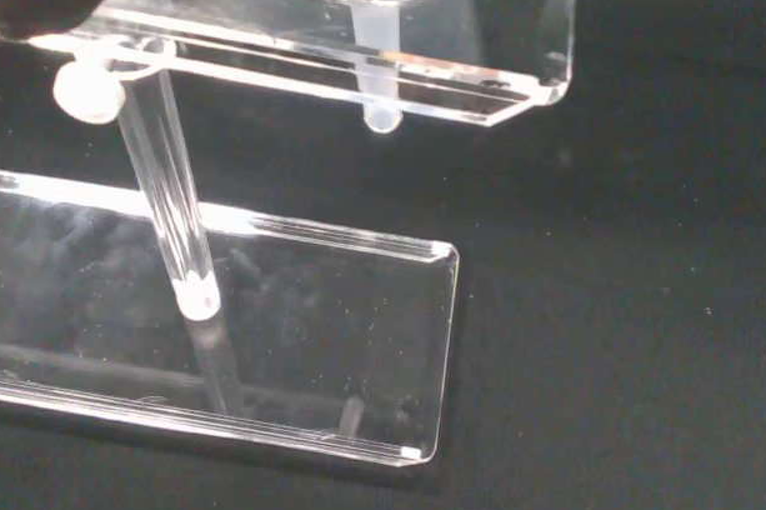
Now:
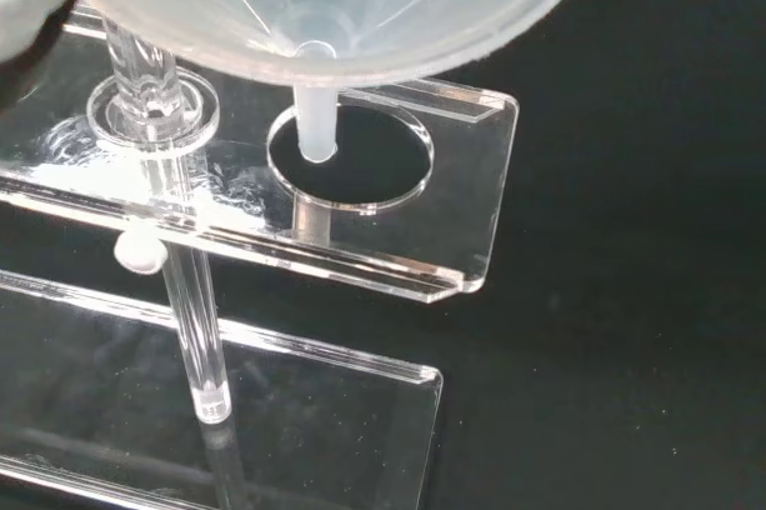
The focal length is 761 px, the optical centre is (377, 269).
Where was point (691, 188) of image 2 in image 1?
[718, 28]
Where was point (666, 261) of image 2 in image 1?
[696, 111]
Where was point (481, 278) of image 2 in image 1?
[563, 82]
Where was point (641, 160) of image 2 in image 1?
[660, 0]
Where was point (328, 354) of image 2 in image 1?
[324, 235]
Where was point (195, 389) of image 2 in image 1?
[176, 280]
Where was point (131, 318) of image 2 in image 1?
[95, 206]
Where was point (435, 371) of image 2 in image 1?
[449, 247]
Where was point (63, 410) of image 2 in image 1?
[23, 316]
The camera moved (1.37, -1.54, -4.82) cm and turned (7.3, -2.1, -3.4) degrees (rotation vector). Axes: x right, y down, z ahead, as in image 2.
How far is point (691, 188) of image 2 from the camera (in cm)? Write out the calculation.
In image 1: (718, 28)
Lens distortion: small
Corrected for the turn = (718, 28) rotated by (-7.3, 2.1, 3.4) degrees = (752, 149)
Parallax in x = 752 - 691 = 61 px
Pixels from centre = 752 - 377 = 375 px
Depth = (focal length * move right - pixels from centre * move ahead) / parallax = (761 * 1.37 - 375 * (-4.82)) / 61 = (1042.57 - (-1807.5)) / 61 = 2850.07 / 61 = 46.7 cm
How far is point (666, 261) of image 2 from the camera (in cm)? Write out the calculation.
In image 1: (696, 111)
Lens distortion: small
Corrected for the turn = (696, 111) rotated by (-7.3, 2.1, 3.4) degrees = (730, 228)
Parallax in x = 730 - 666 = 64 px
Pixels from centre = 730 - 377 = 353 px
Depth = (focal length * move right - pixels from centre * move ahead) / parallax = (761 * 1.37 - 353 * (-4.82)) / 64 = (1042.57 - (-1701.46)) / 64 = 2744.03 / 64 = 42.9 cm
